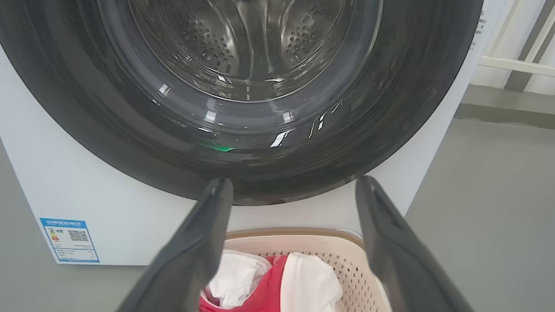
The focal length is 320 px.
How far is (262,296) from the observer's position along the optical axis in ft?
1.387

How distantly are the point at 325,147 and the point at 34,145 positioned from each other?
36.7 cm

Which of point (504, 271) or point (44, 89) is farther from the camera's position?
point (504, 271)

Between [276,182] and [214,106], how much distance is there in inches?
5.10

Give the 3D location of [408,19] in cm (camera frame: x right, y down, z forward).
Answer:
(14.3, -14.9, 33.9)

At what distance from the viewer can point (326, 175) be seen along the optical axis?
0.423 meters

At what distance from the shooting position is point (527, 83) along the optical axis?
4.267 feet

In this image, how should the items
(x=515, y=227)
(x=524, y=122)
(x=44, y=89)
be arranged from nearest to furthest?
(x=44, y=89) → (x=515, y=227) → (x=524, y=122)

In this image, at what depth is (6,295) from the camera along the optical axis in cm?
48.8

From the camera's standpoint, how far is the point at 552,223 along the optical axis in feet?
2.926

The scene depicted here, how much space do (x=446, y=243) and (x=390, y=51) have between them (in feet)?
1.911

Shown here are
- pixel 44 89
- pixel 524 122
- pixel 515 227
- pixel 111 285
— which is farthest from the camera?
pixel 524 122

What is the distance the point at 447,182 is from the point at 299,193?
72.0 cm

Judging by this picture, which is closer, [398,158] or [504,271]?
[398,158]

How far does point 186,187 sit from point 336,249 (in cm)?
25.8

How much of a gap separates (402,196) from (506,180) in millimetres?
816

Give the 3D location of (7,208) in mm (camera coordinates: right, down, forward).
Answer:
(-506, 98, 604)

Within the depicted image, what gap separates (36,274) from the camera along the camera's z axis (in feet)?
1.710

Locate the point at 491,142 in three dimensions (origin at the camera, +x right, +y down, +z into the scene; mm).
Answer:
(871, -55, 1240)

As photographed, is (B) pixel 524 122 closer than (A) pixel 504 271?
No

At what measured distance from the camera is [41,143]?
1.318 feet

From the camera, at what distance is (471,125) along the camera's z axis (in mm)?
1281

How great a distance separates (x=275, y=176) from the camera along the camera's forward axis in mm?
429
